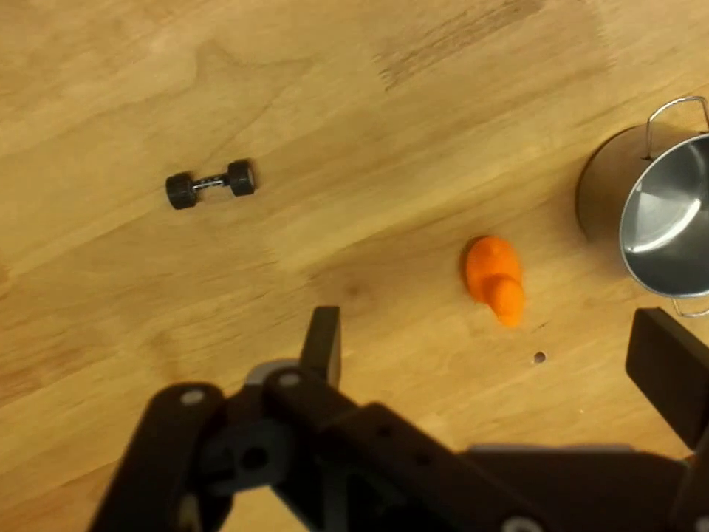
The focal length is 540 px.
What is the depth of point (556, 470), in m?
0.091
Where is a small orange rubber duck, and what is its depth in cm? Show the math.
Position in the image: (494, 270)
Opposite edges: (466, 285), (521, 279)
Size in the image = √((521 - 466)² + (285 - 279)²) = 55 px
Real size ≈ 3.5 cm
Distance = focal length · real size / size in the image = 540 · 3.5 / 55 = 34.4 cm
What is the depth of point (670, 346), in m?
0.138
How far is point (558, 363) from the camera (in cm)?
41.0
